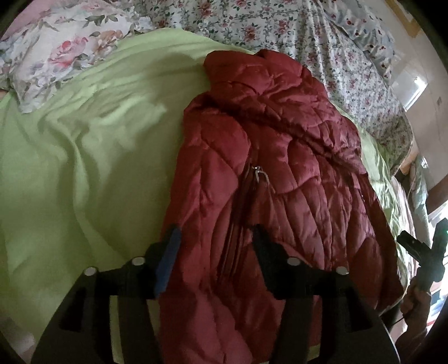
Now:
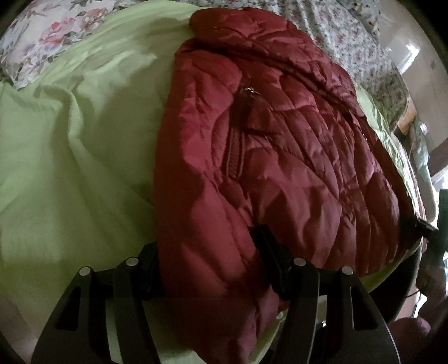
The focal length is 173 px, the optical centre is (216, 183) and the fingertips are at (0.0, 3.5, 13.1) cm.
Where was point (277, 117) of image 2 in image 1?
[277, 203]
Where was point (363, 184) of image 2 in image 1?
[351, 255]
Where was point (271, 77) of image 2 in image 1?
[279, 149]
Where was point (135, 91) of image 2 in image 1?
[141, 157]
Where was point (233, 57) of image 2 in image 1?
[244, 120]
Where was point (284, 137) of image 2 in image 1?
[280, 227]
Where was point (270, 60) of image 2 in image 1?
[281, 125]
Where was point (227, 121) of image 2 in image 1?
[228, 215]
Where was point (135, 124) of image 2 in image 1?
[140, 202]
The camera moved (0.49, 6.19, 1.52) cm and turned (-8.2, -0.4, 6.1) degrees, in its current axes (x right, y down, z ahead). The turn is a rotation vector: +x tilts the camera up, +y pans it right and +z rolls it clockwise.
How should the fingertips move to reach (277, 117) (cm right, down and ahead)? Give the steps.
Same point in image 1: (277, 203)
Lens distortion: too large to triangulate
Estimated depth ≈ 17.3 cm
Right of the camera ≈ 6.8 cm
Down from the camera ≈ -7.3 cm
Offset = (right, down, depth) − fingertips = (6.8, -7.3, 17.3) − (0.0, 3.5, 13.1) = (6.8, -10.8, 4.2) cm
Would the fingertips close on that exact spot? no
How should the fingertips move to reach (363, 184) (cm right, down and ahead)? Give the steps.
Same point in image 1: (351, 255)
Lens distortion: too large to triangulate
Estimated depth ≈ 20.0 cm
Right of the camera ≈ 23.4 cm
Down from the camera ≈ 0.1 cm
Offset = (right, down, depth) − fingertips = (23.4, 0.1, 20.0) − (0.0, 3.5, 13.1) = (23.4, -3.4, 6.9) cm
Would the fingertips close on that exact spot? no
